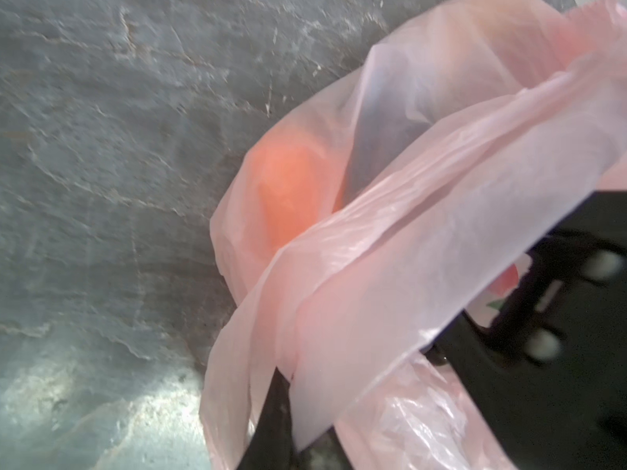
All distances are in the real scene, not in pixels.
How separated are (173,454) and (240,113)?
6.23 inches

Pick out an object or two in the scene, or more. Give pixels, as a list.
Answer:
- orange [286,195]

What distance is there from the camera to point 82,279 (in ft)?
0.34

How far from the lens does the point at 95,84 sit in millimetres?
106

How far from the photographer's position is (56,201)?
9.9 cm

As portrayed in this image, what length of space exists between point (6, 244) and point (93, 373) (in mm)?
58

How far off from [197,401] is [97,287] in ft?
0.22

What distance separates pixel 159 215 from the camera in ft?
0.39

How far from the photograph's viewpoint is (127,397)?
0.365 feet

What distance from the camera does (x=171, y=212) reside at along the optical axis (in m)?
0.12

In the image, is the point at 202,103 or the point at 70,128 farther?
the point at 202,103

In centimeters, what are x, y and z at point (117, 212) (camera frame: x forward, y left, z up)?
(11.0, 8.7, 0.9)

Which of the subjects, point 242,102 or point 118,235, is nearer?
point 118,235

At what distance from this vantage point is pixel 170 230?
12.0 cm

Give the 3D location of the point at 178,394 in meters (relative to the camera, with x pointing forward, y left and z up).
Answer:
(0.121, 0.063, -0.070)

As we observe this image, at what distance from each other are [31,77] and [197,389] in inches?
5.63

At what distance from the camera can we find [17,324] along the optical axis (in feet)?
0.31

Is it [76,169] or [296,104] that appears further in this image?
[296,104]
